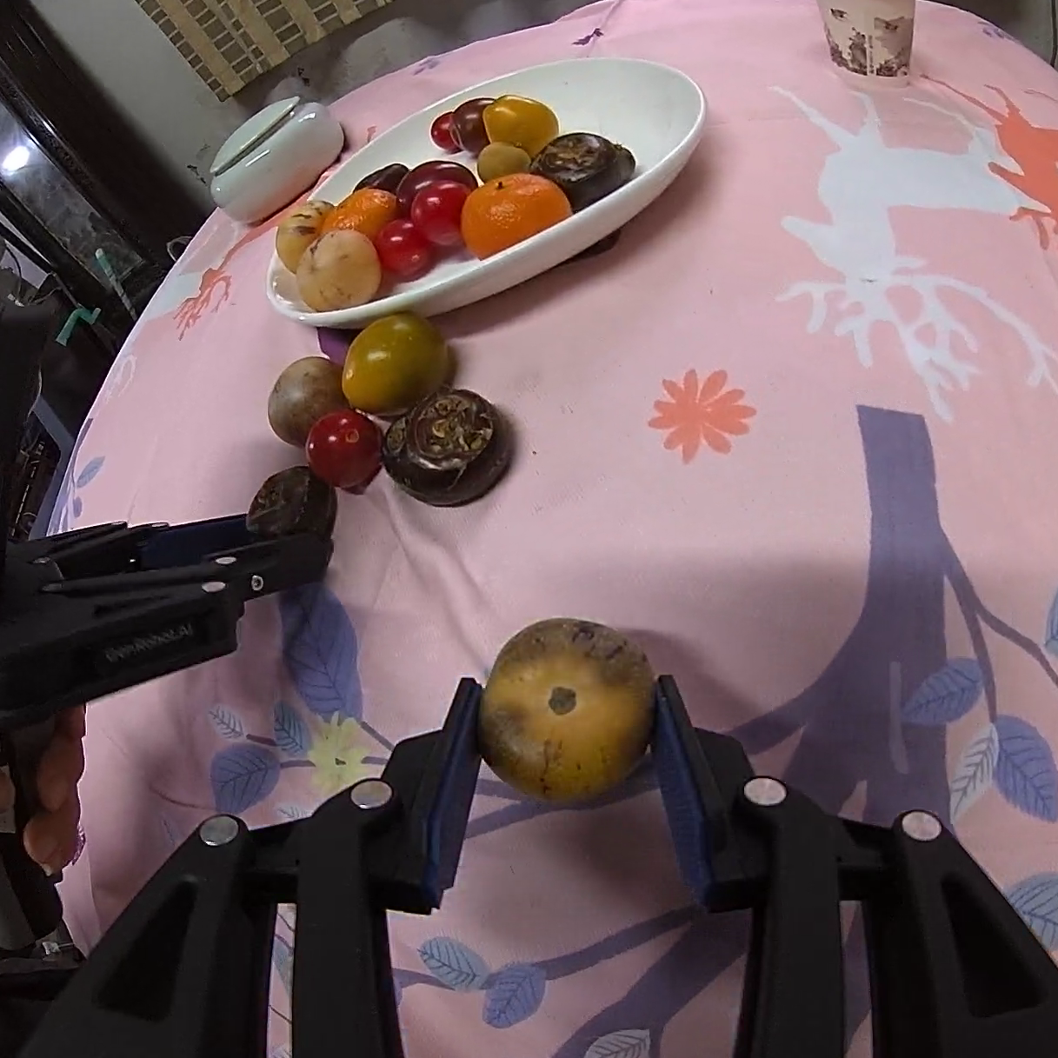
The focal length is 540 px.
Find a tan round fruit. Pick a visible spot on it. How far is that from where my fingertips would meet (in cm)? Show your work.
Where the fingertips would meet: pixel (575, 705), depth ≈ 12.9 cm
Tan round fruit: pixel (569, 689), depth ≈ 10.5 cm
Ahead = object depth − fingertip depth = 10.5 − 12.9 = -2.4 cm
Right of the fingertips ≈ -0.1 cm
Down from the fingertips ≈ -1.0 cm
Total distance = √(ahead² + right² + down²) = √((-2.4)² + (-0.1)² + (-1.0)²) = 2.6 cm
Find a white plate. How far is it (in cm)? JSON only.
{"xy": [642, 105], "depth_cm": 21.7}
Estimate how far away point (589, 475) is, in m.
0.168
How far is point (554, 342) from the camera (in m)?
0.190
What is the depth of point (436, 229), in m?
0.194
